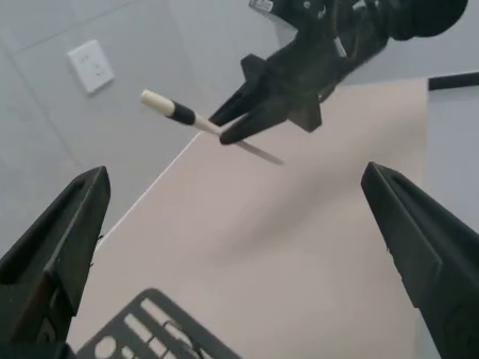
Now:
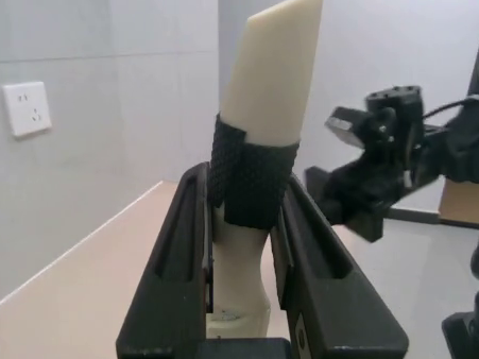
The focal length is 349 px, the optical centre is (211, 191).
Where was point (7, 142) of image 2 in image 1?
[84, 99]
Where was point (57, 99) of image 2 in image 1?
[113, 51]
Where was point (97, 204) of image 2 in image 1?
[172, 136]
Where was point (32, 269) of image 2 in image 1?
[133, 198]
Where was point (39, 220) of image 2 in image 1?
[128, 158]
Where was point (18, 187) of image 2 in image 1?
[104, 135]
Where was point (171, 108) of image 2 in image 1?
[221, 28]
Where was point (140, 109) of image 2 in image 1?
[190, 38]
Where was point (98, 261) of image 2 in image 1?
[183, 184]
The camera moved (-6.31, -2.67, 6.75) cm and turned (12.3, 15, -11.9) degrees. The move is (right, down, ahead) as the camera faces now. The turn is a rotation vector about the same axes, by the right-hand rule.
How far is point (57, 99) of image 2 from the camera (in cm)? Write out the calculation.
Same point in image 1: (113, 51)
Lens distortion: small
Without the rotation = (113, 51) rotated by (-12.3, -15, 11.9) degrees = (42, 96)
Shift in x = 42 - 57 = -15 px
Pixels from centre = 42 - 211 = -169 px
Depth = (focal length * move right - pixels from centre * move ahead) / shift = (349 * (-6.31) - (-169) * 6.75) / (-15) = (-2202.19 - (-1140.75)) / (-15) = -1061.44 / (-15) = 70.8 cm
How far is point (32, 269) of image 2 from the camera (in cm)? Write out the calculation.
Same point in image 1: (133, 198)
Lens distortion: small
Without the rotation = (133, 198) rotated by (-12.3, -15, 11.9) degrees = (17, 250)
Shift in y = 250 - 269 = -19 px
Pixels from centre = 250 - 191 = 59 px
Depth = (focal length * move down - pixels from centre * move ahead) / shift = (349 * (-2.67) - 59 * 6.75) / (-19) = (-931.83 - 398.25) / (-19) = -1330.08 / (-19) = 70.0 cm
